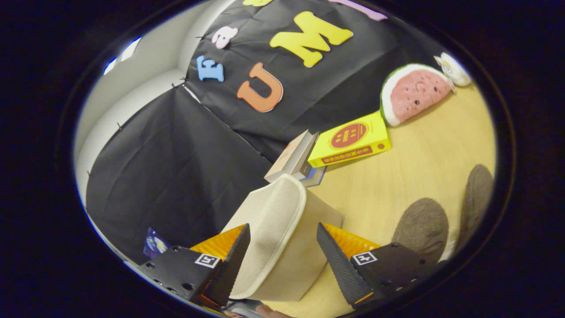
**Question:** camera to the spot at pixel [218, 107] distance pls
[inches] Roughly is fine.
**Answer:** Somewhere near 37 in.

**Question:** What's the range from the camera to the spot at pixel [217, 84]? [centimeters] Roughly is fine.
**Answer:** Its depth is about 84 cm.

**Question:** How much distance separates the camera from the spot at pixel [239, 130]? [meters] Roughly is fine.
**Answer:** It's about 1.02 m away.

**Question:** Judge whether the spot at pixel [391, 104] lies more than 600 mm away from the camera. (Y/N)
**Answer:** N

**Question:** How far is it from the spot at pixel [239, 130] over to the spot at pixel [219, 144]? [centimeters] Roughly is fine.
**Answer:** My estimate is 20 cm.

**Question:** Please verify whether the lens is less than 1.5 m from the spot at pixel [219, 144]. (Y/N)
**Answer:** Y

